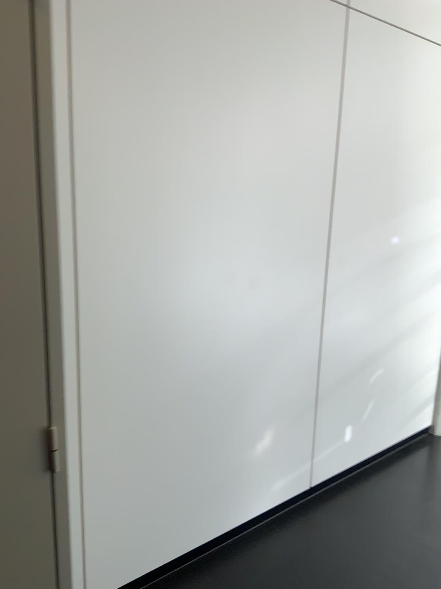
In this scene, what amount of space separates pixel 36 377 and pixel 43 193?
32 centimetres

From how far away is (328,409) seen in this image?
234 centimetres

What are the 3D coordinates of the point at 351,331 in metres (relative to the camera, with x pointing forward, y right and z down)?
(2.33, 0.62, 0.18)

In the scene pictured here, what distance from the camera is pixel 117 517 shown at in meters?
1.65

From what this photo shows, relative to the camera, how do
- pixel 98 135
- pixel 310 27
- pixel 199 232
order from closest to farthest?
pixel 98 135
pixel 199 232
pixel 310 27

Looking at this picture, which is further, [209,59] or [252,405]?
[252,405]

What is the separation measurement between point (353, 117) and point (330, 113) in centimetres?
15

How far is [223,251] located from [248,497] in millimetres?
1070

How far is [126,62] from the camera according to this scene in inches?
54.5

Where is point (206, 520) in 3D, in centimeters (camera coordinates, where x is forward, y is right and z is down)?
(194, -6, 90)

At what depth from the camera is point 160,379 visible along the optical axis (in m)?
1.67

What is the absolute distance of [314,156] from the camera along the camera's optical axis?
1950 mm

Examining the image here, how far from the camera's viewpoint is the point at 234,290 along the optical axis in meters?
1.80

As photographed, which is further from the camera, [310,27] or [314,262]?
[314,262]

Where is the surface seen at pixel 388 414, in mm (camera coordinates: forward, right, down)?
(2697, 918, 667)

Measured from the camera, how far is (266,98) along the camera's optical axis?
5.69 feet

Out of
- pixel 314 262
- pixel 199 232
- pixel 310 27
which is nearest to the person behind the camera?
pixel 199 232

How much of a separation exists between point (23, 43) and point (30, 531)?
2.75 ft

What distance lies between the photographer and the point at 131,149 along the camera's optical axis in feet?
4.73

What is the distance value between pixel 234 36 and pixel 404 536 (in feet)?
6.82

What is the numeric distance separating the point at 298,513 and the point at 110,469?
1.05 m

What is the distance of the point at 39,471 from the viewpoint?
0.90 metres

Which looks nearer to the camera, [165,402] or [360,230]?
[165,402]
